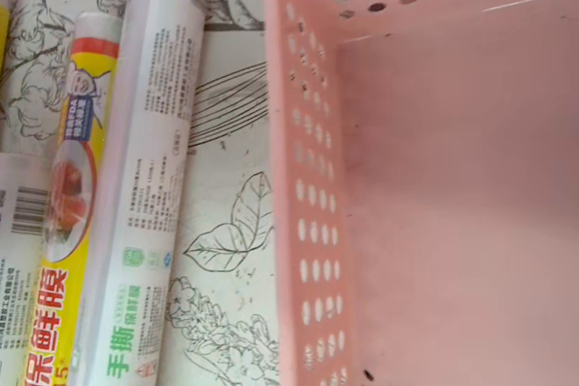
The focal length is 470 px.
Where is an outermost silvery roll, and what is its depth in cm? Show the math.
Position in the image: (113, 378)
Opposite edges: (96, 201), (178, 214)
Span in pixels = √((178 − 96)² + (214 − 201)²) = 83 px
Physical span ≈ 4.6 cm
Distance from the camera = focal length × physical span ÷ span in pixels = 470 × 4.6 ÷ 83 = 26.0 cm
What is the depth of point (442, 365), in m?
0.214
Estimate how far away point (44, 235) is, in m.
0.285
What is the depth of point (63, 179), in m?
0.285
